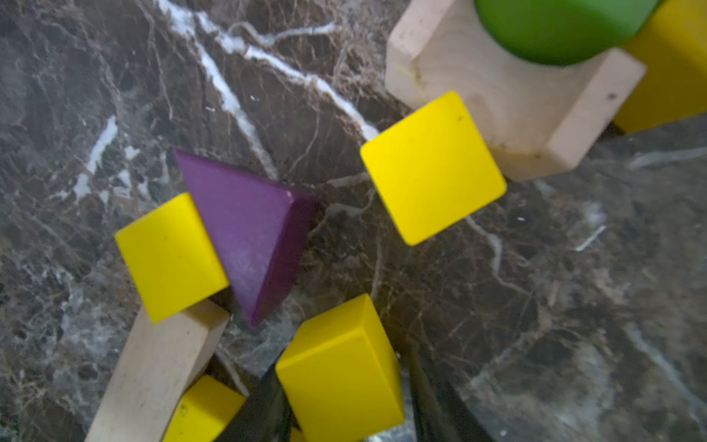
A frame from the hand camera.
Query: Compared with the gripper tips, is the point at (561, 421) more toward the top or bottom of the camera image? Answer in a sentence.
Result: The point at (561, 421) is nearer the bottom of the camera image than the gripper tips.
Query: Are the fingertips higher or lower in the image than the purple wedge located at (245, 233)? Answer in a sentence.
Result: The fingertips are lower in the image.
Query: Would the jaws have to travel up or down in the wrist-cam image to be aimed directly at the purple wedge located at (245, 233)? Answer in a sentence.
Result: In the wrist camera image, pointing straight at the purple wedge located at (245, 233) requires the gripper to move up.
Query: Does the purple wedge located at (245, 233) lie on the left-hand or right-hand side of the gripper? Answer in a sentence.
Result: To bring the tool in line with the purple wedge located at (245, 233), nudge it left.
